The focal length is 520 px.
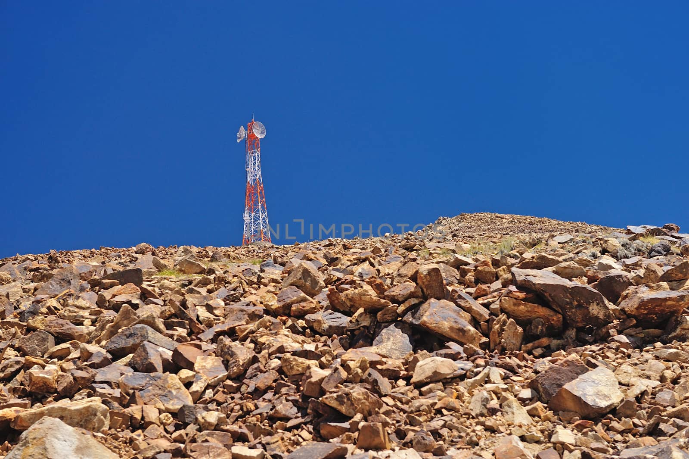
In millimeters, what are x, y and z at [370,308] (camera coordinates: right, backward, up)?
(361, -7270, -1093)

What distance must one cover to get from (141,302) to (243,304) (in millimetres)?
1630

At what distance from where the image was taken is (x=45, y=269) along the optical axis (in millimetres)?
11625

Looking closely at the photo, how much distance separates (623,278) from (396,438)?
467cm

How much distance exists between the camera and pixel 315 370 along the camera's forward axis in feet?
18.5

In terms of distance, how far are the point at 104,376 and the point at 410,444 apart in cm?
356

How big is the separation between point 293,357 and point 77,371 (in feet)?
8.01

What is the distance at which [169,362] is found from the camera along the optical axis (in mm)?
6348

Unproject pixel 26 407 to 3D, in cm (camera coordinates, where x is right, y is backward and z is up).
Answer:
(-330, -545, -184)

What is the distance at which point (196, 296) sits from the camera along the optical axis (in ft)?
27.7

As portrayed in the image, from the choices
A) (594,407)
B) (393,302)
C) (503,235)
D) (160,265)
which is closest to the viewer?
(594,407)

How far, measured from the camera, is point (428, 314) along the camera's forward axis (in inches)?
263

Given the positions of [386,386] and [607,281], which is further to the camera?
[607,281]

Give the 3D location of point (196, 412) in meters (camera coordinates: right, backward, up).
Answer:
(-1.48, -5.26, -1.83)

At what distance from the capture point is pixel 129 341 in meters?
6.65

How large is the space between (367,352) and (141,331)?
2.94 meters

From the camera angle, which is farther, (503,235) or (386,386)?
(503,235)

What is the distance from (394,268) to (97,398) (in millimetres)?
5406

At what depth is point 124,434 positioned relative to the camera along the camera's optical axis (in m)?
5.01

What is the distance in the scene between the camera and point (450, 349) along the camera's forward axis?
6402 mm

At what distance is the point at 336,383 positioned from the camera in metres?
5.32

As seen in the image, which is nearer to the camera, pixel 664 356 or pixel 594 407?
pixel 594 407

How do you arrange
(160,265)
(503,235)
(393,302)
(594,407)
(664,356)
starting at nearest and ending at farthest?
(594,407) < (664,356) < (393,302) < (160,265) < (503,235)
